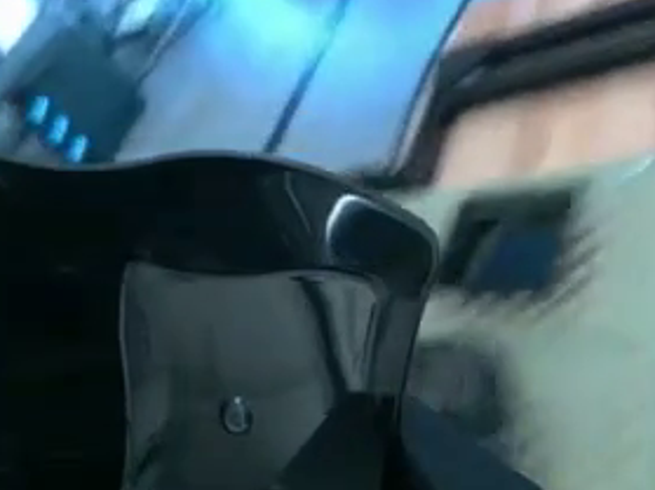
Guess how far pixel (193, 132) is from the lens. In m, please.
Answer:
3.192 m or so.
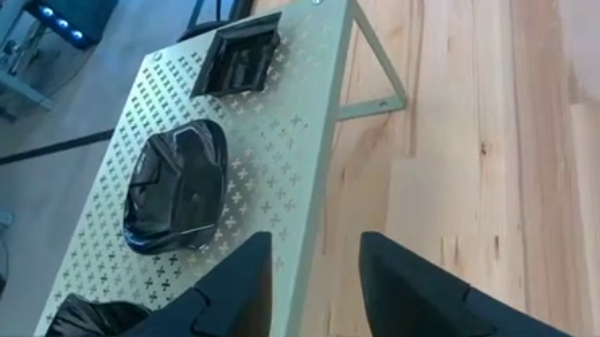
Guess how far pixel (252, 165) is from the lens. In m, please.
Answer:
0.265 m or so.
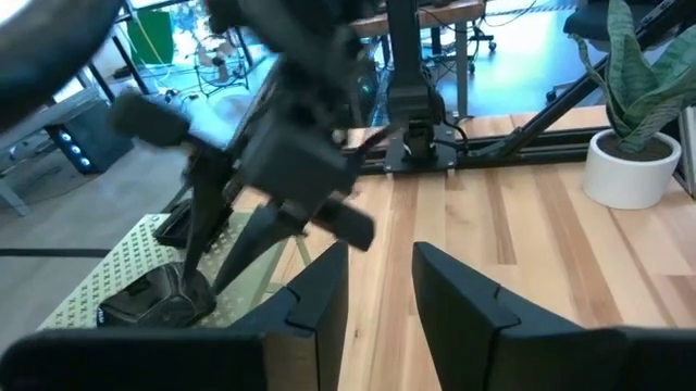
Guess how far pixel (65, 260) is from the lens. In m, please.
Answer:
2.217 m or so.
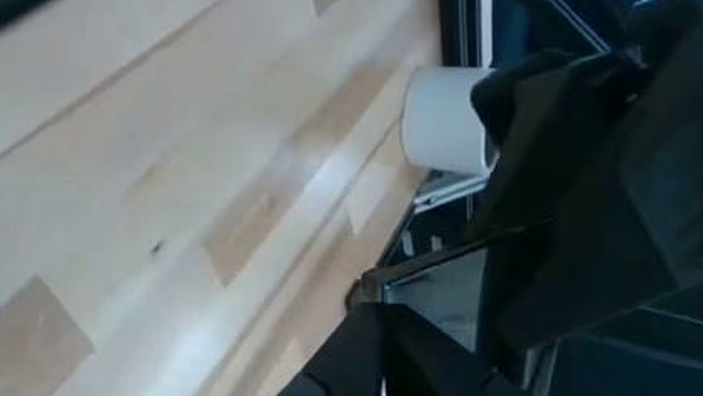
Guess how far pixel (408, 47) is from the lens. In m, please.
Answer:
0.486 m or so.
